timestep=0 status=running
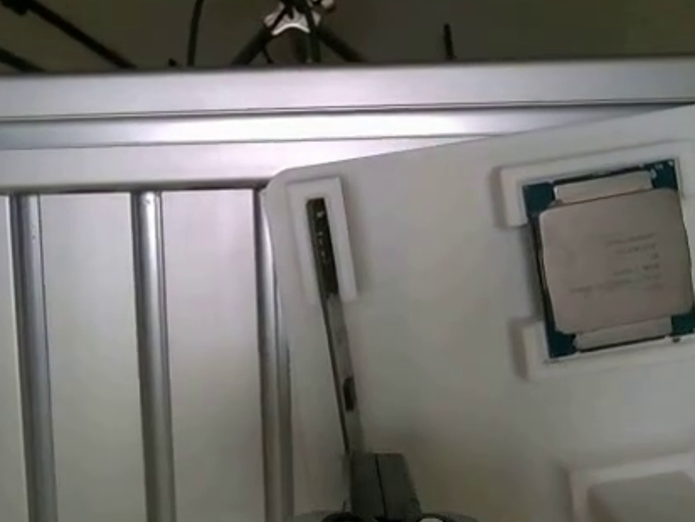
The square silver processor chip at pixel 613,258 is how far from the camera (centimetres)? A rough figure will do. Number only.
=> 19
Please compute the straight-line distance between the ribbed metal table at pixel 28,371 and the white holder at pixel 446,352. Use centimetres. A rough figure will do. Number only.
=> 14
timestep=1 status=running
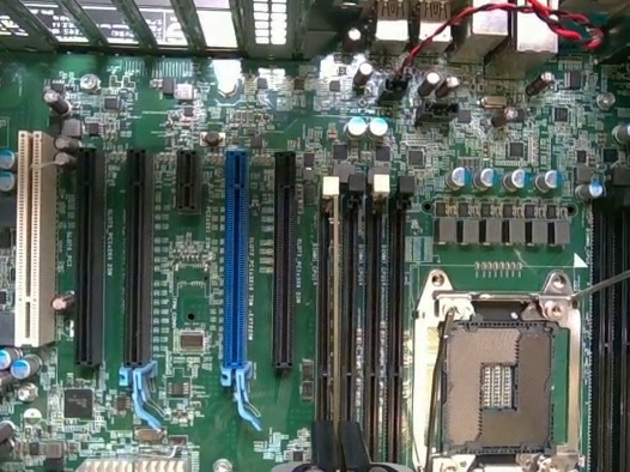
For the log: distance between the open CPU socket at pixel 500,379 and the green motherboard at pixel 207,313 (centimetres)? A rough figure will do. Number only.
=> 13
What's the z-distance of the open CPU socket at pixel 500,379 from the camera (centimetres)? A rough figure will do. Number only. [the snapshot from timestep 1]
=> 21
